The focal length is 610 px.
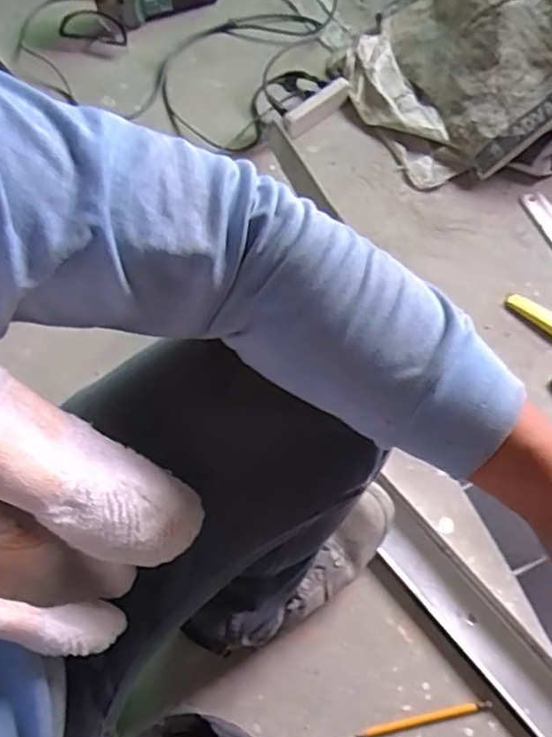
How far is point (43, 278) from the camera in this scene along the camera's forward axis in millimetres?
269

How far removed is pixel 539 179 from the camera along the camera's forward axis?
1053 mm

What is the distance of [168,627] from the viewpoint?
42.9 centimetres

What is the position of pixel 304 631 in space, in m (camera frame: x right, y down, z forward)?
(0.036, 0.336, 0.754)

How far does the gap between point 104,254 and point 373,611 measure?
0.629m

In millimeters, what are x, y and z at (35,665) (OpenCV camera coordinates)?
(-131, 161, 324)

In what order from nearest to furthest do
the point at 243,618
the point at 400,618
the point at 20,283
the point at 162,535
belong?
the point at 20,283, the point at 162,535, the point at 243,618, the point at 400,618

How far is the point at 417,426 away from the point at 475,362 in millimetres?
45

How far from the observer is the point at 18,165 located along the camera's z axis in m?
0.256

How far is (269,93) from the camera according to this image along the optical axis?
1.198m

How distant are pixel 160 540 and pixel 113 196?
0.182 metres

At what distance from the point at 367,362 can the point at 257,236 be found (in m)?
0.086

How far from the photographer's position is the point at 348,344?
12.38 inches

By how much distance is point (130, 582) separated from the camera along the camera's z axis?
15.62 inches

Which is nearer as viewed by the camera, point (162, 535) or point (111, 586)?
point (162, 535)

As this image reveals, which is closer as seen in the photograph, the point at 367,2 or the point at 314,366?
the point at 314,366

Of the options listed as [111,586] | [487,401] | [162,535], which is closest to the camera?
[487,401]

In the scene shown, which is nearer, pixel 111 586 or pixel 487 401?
pixel 487 401

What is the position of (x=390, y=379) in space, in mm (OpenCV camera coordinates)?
(59, 6, 311)

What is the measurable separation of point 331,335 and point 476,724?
23.95 inches

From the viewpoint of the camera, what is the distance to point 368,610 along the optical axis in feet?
2.477

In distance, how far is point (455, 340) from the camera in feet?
1.017

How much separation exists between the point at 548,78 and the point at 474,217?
24.7 cm
